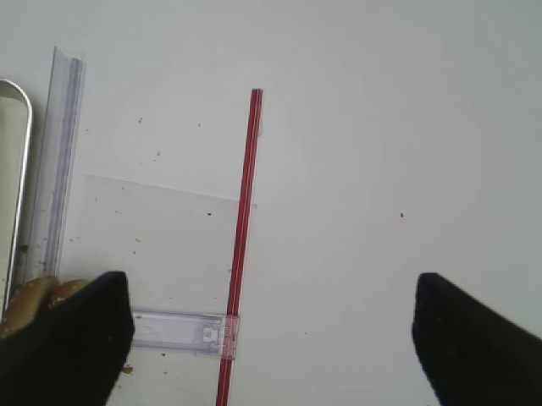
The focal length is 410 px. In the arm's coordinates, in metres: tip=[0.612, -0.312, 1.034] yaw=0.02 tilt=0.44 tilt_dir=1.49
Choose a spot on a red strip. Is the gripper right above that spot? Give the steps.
Red strip: at (240, 249)
Going straight down, the gripper lands at: (256, 242)
Offset right in the image ≈ -0.014 m
Offset up in the image ≈ -0.006 m
Image right, in the arm's axes = (cos(yaw), sin(yaw)) = (cos(0.02), sin(0.02)) = (1.000, 0.020)
Image up, in the arm's axes = (-sin(yaw), cos(yaw)) = (-0.020, 1.000)
Move = offset right * image right + offset up * image up = -0.014 * (1.000, 0.020) + (-0.006) * (-0.020, 1.000) = (-0.014, -0.006) m
New position = tip + move = (0.612, -0.312) + (-0.014, -0.006) = (0.598, -0.318) m
Length of the move = sqrt((-0.014)^2 + (-0.006)^2) = 0.015 m
Lined up (within 0.02 m)? 0.015 < 0.02, so yes
